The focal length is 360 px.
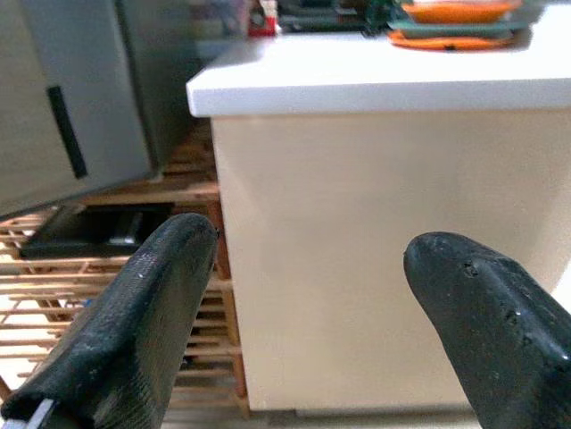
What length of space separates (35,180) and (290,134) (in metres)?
0.33

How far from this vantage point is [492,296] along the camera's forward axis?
6.7cm

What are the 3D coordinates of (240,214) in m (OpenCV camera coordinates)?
(-0.067, 0.006, 0.535)

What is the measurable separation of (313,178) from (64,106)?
32.7 centimetres

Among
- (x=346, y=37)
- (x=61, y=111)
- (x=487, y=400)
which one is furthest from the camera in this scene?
(x=346, y=37)

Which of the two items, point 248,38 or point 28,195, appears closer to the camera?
point 28,195

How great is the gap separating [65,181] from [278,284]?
34.9cm

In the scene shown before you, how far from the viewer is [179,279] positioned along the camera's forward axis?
78mm

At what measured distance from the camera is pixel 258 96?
44.3cm

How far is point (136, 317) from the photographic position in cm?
6.0

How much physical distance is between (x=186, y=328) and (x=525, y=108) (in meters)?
0.50

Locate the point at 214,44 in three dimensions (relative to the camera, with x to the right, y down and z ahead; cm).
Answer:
(-17.8, -41.5, 90.0)

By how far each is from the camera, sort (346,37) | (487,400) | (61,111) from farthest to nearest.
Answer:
(346,37) > (61,111) > (487,400)

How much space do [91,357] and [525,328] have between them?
0.07m

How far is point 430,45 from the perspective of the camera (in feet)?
2.06

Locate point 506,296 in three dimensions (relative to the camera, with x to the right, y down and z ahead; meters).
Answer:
(0.040, 0.015, 0.066)

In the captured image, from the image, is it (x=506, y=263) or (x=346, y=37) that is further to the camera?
(x=346, y=37)

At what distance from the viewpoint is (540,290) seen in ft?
0.22

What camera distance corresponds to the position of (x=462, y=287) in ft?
0.25

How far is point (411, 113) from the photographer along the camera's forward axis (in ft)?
1.47

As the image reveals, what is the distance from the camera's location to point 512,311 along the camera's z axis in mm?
63

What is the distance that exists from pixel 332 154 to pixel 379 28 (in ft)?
1.93
